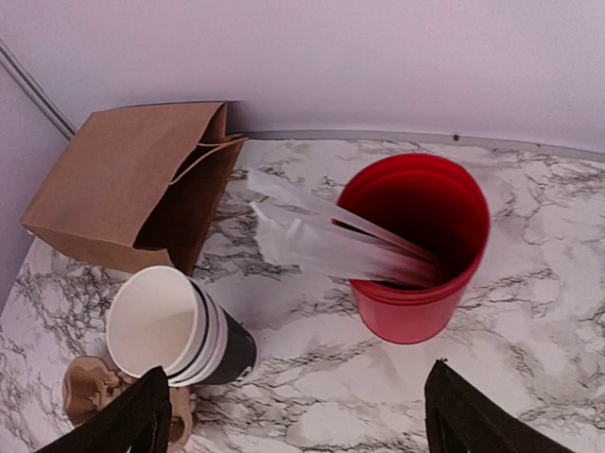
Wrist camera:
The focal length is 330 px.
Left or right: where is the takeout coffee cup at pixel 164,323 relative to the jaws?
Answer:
Left
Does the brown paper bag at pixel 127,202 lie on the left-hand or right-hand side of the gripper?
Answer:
Left
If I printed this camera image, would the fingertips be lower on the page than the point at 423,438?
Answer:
No
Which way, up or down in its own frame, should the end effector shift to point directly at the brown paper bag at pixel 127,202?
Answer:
Down
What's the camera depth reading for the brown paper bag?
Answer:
Roughly 34.2 centimeters
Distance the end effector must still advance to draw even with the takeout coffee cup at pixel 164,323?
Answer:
Roughly 11.5 centimeters
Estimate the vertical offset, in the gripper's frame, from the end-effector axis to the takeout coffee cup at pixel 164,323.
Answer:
8.4 centimeters down
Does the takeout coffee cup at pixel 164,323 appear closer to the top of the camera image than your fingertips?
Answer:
Yes
